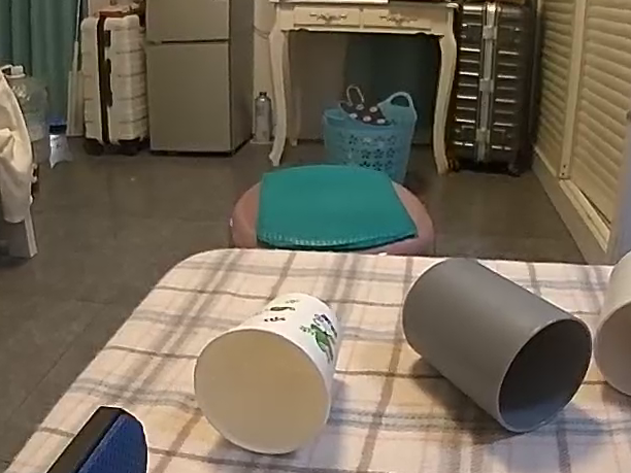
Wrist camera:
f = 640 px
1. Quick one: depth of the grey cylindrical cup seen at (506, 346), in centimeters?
I'd say 31.9 cm.
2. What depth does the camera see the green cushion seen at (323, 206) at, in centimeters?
Depth: 80.3 cm.
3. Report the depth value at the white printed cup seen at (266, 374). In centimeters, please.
The white printed cup seen at (266, 374) sits about 30.3 cm away.
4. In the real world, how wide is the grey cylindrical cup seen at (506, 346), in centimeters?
roughly 6.6 cm
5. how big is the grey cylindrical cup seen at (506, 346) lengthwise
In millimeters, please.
Maybe 116 mm.
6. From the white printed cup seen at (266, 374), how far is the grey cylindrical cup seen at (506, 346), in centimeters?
Approximately 12.2 cm.
